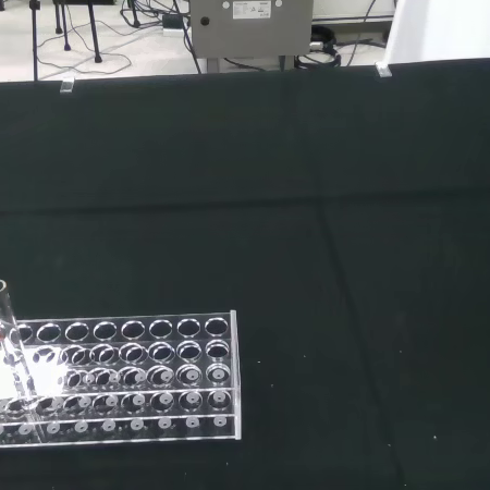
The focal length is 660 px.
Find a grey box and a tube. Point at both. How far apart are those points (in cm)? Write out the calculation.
Grey box: at (250, 11), depth: about 224.6 cm
Tube: at (3, 328), depth: about 52.1 cm
Difference across the image: about 86.5 cm
Depth difference = 224.6 - 52.1 = 172.5 cm
Total distance = sqrt(difference across the image^2 + depth difference^2) = sqrt(86.5^2 + 172.5^2) = 193.0 cm
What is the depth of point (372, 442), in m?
0.560
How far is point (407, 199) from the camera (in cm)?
80.8
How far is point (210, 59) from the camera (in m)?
2.429
